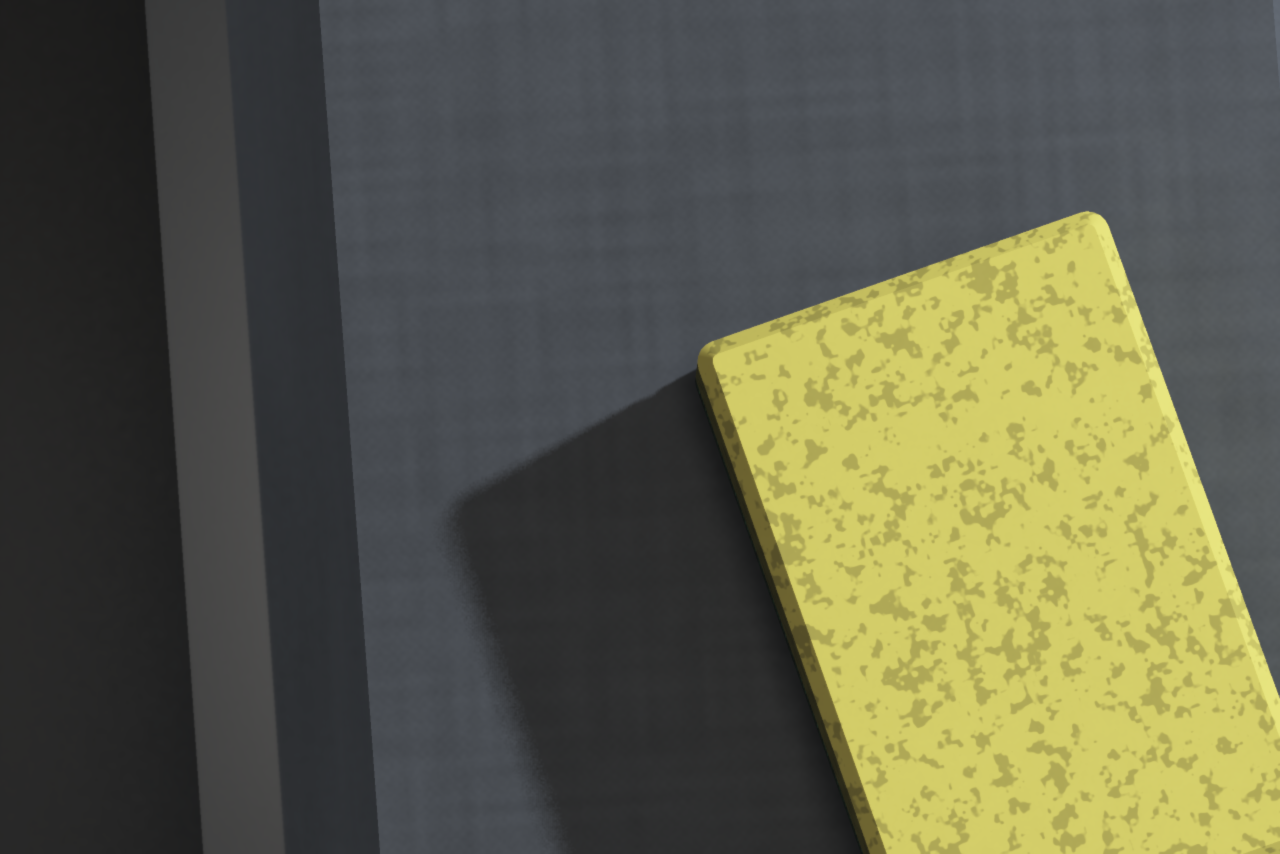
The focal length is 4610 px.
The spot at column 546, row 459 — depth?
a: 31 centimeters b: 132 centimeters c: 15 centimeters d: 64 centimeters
d
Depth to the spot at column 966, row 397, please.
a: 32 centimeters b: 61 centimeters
b
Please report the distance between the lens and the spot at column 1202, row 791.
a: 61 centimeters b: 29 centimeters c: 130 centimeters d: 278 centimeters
a
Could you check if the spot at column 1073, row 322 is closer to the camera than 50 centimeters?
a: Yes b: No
b
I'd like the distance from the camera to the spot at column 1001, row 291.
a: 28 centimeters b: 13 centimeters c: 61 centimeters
c
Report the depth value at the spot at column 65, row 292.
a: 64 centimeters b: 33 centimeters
a
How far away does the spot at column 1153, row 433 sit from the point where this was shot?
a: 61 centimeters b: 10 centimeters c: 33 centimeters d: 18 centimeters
a
